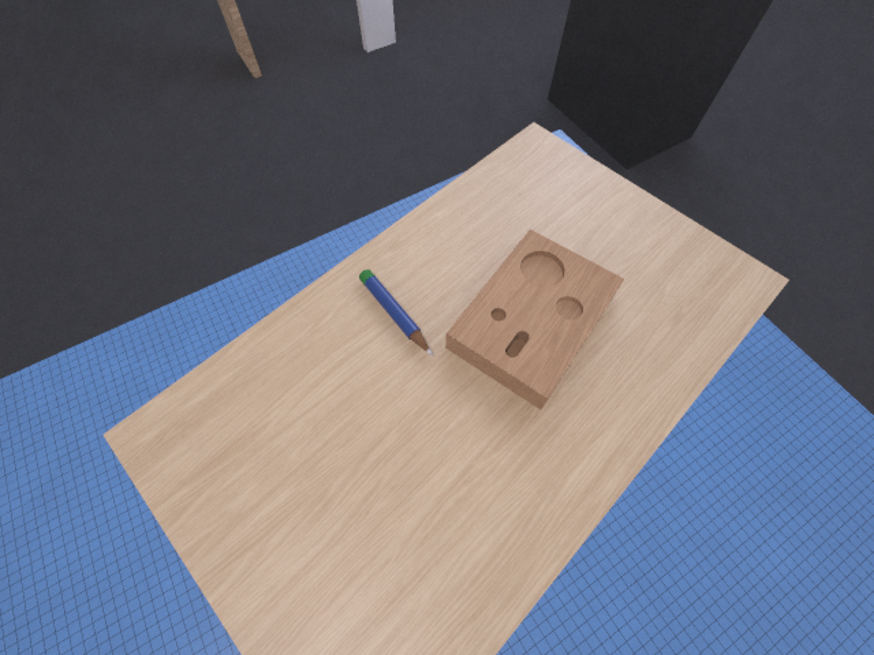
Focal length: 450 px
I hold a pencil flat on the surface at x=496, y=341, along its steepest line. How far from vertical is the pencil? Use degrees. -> 90
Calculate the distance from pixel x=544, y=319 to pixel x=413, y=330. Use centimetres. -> 13.1
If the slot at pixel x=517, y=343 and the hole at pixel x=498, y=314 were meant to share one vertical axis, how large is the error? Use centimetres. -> 3.6
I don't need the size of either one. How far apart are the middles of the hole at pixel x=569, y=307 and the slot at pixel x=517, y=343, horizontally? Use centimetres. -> 6.8
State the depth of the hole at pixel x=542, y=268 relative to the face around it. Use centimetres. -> 0.8
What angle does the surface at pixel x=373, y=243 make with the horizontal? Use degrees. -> 2
